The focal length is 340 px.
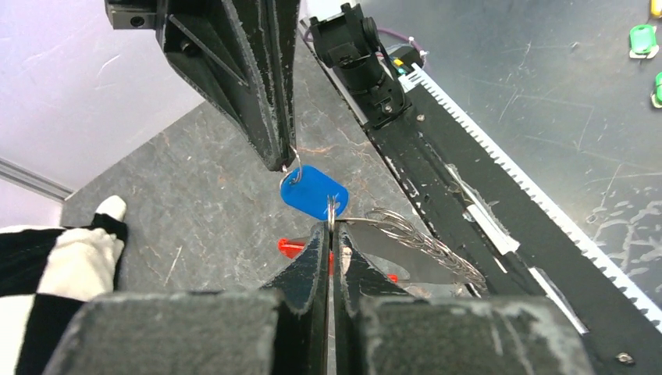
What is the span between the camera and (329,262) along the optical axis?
0.105 m

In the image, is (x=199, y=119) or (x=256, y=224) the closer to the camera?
(x=256, y=224)

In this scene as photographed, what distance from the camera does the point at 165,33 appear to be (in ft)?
0.497

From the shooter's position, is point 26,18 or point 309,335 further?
point 26,18

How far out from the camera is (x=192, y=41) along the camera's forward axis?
15.9 cm

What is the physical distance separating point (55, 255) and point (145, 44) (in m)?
0.432

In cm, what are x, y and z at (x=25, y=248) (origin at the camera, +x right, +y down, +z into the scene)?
(-46.3, 8.8, 49.8)

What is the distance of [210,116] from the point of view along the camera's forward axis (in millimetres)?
734

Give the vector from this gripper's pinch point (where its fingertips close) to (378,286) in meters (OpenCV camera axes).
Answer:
(0.012, 0.005, -0.067)

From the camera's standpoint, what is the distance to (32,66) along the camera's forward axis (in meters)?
0.638

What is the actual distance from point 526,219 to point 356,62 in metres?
0.313

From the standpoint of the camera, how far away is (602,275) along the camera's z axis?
1.063 feet

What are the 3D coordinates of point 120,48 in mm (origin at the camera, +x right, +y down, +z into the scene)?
(-432, -281, 669)

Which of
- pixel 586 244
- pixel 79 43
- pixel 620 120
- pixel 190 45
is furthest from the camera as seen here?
pixel 79 43

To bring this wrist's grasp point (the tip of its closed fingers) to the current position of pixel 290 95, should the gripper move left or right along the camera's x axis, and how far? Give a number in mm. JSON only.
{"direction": "left", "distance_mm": 18}

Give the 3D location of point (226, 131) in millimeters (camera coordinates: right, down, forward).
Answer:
(-222, -116, 684)

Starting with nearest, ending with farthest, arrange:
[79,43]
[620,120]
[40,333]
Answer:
[620,120]
[40,333]
[79,43]

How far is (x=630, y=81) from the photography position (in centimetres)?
40.1

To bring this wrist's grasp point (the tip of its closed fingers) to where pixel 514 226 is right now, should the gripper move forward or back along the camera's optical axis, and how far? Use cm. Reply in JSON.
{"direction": "forward", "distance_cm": 22.9}

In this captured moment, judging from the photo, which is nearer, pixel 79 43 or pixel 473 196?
pixel 473 196

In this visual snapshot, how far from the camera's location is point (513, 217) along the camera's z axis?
15.08 inches

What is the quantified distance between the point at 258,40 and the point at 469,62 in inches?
18.47

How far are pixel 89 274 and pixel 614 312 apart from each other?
0.688 m

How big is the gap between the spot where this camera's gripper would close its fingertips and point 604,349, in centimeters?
30.9

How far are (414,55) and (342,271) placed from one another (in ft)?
1.804

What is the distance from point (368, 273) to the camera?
0.091 m

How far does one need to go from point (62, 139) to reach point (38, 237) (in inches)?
13.42
